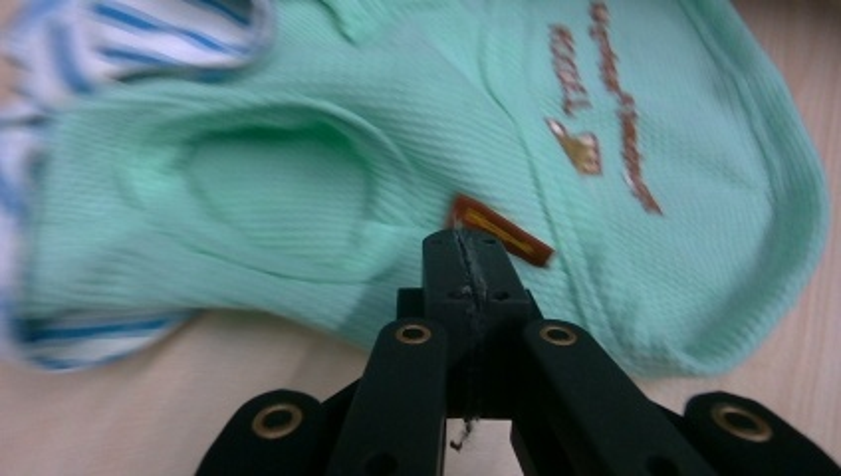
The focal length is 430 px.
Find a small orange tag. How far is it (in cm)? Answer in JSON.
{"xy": [500, 227], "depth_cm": 11.1}
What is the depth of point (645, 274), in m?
0.110
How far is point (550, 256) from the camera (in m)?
0.105
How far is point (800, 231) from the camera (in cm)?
13.3
